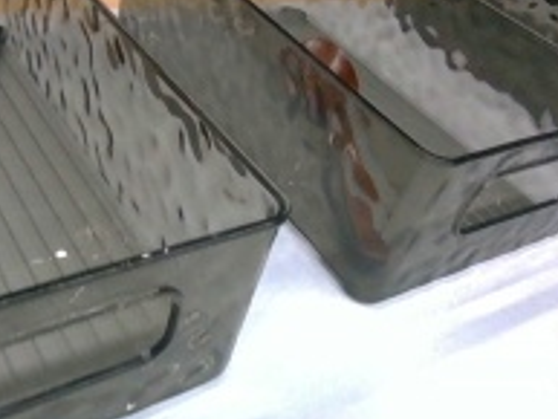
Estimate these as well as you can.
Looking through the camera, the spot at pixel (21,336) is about 0.139 m away.
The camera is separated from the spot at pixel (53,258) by 0.237 m.
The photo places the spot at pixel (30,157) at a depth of 0.276 m.
